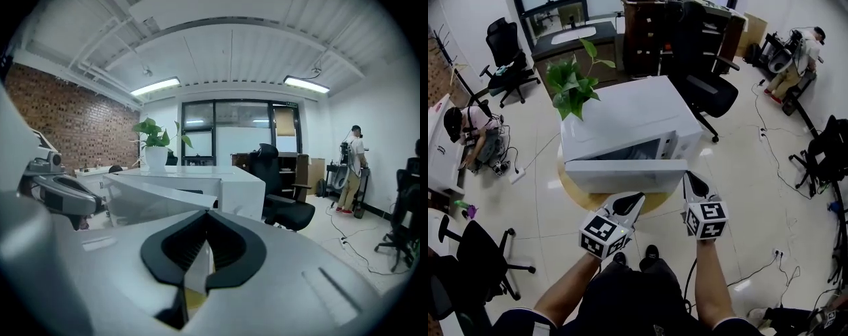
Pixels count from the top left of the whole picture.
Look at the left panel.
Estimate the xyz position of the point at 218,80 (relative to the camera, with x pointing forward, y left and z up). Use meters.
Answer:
(2.082, -0.229, 2.172)

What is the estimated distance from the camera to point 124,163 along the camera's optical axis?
7.627 feet

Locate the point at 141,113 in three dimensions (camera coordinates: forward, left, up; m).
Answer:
(2.645, 2.154, 1.706)

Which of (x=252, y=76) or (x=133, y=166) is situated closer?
(x=252, y=76)

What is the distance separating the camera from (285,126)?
7.857ft

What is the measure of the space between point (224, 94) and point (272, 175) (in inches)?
96.01

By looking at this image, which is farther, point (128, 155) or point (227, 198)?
point (128, 155)

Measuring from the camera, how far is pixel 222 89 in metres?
2.168

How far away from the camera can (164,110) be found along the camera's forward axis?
2562 mm

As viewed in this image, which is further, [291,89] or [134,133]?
[134,133]

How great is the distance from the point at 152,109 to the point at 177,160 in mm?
1798

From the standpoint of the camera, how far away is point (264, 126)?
2.541m

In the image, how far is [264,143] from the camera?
2596mm

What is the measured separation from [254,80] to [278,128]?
1432mm

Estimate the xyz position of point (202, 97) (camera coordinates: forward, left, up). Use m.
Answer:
(2.520, 0.206, 1.960)

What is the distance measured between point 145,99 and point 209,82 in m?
1.893

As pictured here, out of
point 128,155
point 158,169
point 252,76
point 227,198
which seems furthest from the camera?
point 128,155

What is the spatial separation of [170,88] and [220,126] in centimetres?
179.0

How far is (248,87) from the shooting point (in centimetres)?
206.6

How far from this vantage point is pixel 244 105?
253.3 cm

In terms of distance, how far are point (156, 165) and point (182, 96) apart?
2.897m

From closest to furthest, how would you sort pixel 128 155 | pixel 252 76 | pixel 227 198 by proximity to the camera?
pixel 227 198 → pixel 252 76 → pixel 128 155

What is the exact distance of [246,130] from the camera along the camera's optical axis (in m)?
2.624
